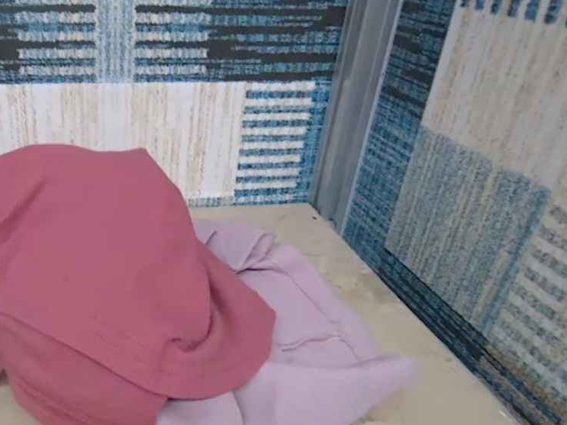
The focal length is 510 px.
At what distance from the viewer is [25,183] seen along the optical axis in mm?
259

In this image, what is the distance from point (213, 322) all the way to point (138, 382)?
59 millimetres

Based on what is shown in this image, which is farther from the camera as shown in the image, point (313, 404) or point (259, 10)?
point (259, 10)

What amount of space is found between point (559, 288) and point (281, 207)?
23.7 centimetres

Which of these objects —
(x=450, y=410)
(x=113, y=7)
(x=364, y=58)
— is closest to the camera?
(x=450, y=410)

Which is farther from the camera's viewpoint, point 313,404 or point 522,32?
point 522,32

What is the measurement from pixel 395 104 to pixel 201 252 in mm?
283

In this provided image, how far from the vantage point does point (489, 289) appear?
0.433 metres

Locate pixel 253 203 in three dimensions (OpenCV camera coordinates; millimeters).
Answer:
(-37, -8, 577)

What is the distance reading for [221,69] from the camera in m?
0.504

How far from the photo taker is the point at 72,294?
0.747ft

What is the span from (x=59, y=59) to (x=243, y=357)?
311 mm

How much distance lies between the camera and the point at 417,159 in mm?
498

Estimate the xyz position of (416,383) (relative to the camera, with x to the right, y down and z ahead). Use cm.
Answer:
(7.7, 10.0, 34.8)

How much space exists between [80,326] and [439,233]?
1.091ft

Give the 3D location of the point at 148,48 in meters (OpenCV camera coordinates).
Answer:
(-0.124, -0.140, 0.468)

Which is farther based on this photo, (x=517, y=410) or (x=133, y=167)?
(x=517, y=410)

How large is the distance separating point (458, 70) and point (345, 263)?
0.520ft

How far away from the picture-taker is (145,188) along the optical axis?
27.5 cm

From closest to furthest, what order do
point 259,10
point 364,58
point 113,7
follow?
point 113,7 → point 259,10 → point 364,58

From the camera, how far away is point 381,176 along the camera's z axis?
1.775 ft

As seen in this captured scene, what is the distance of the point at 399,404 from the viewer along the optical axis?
32.8 centimetres

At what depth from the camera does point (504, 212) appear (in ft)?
1.381
